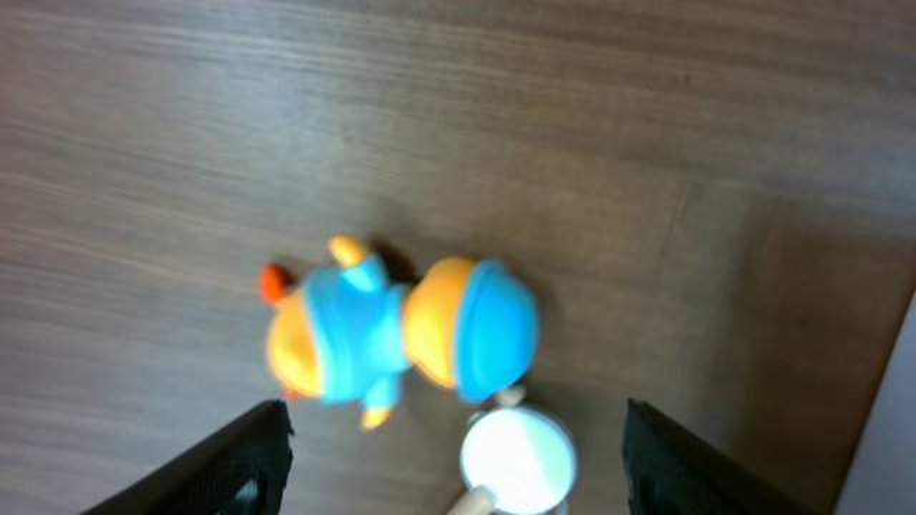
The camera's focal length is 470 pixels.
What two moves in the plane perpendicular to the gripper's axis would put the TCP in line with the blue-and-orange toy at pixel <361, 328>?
3.5cm to the left, then 2.6cm down
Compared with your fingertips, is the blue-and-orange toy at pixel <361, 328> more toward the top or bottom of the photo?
Top
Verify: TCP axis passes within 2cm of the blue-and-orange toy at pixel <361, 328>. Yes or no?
No
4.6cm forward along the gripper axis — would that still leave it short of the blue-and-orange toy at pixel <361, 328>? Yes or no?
Yes
